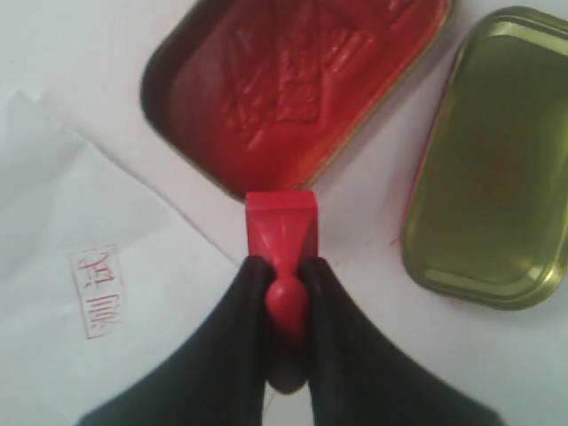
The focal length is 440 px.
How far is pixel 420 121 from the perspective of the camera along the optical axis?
207 mm

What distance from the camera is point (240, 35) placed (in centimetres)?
18.9

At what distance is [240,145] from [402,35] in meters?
0.086

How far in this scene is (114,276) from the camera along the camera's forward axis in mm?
199

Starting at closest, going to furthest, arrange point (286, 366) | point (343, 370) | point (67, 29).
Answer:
point (343, 370), point (286, 366), point (67, 29)

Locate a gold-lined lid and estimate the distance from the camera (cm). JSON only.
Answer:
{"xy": [488, 160], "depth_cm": 21.0}

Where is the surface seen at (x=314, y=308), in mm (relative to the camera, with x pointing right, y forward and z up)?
(7, 94, -25)

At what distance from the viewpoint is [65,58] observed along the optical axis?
0.617 feet

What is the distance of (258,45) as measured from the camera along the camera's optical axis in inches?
7.47

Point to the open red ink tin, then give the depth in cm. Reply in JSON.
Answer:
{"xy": [293, 80], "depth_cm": 19.1}

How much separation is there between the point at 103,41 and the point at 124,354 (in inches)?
5.49

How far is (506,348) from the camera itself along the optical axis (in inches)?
8.62

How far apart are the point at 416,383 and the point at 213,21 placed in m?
0.166

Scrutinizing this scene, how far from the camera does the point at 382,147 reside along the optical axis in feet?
0.677

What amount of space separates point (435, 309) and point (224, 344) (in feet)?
0.519

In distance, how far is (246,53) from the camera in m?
0.189

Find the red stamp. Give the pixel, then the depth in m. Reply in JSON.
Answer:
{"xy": [281, 226], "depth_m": 0.111}

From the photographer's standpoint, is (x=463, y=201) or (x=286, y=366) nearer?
(x=286, y=366)

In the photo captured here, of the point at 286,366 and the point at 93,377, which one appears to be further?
the point at 93,377

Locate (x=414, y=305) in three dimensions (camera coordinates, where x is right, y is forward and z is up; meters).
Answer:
(0.063, 0.213, -0.054)
